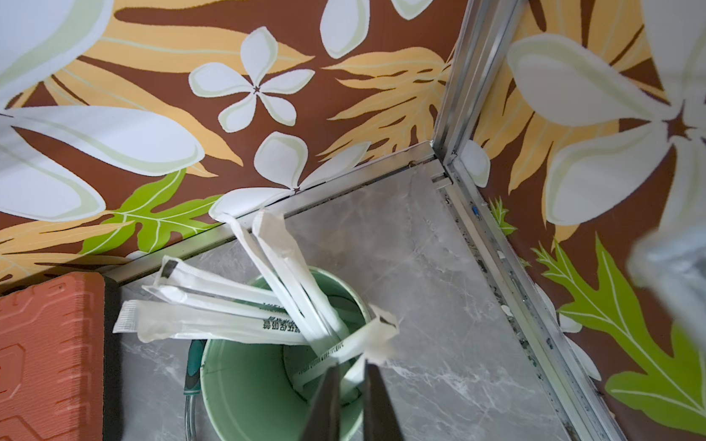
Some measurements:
point x=312, y=272 depth value (cm): 19.0
direct distance point x=522, y=261–point x=271, y=405 (cm): 32.9
nearer of point x=239, y=216 and point x=43, y=202: point x=43, y=202
lens-to-point x=214, y=71 distance (cm): 21.6
lens-to-point x=328, y=141 distance (cm): 33.5
